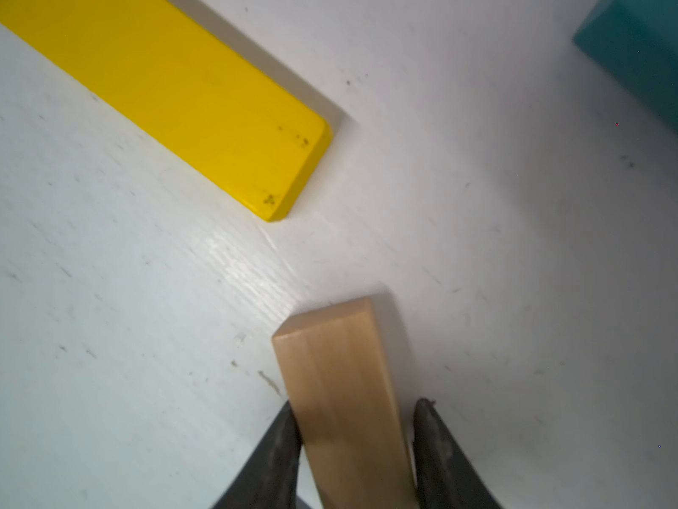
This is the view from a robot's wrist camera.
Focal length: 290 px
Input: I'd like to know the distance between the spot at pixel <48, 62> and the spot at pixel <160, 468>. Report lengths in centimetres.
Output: 12.6cm
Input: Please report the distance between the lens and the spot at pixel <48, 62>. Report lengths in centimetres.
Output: 8.6cm
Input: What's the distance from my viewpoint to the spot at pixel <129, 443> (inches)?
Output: 4.0in
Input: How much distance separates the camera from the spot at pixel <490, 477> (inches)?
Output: 3.7in
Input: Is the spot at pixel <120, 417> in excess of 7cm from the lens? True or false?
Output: true
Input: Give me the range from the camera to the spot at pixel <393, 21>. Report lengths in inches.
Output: 3.0in
